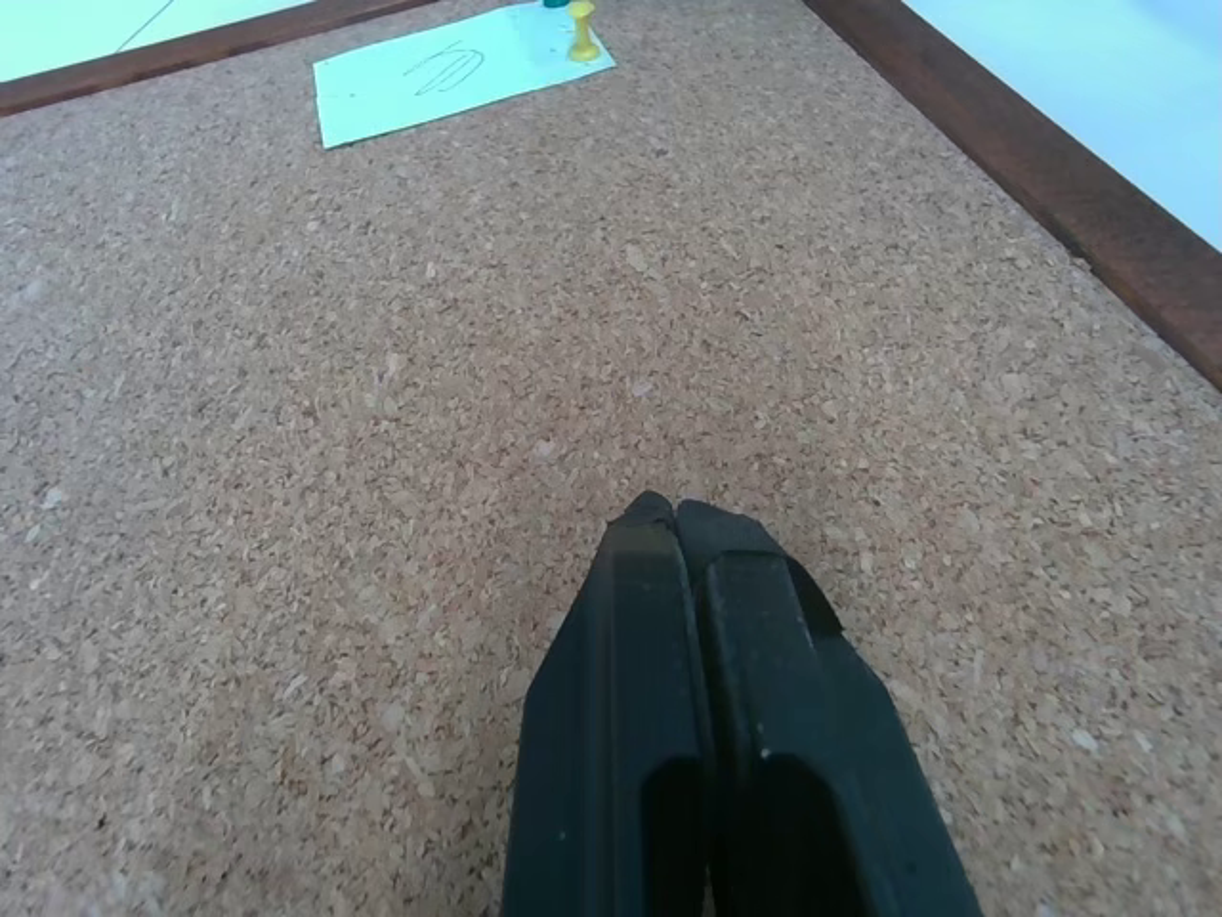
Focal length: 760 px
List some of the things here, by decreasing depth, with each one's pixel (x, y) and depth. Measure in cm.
light green paper note: [497, 54]; 19.8 cm
cork board: [312, 459]; 12.3 cm

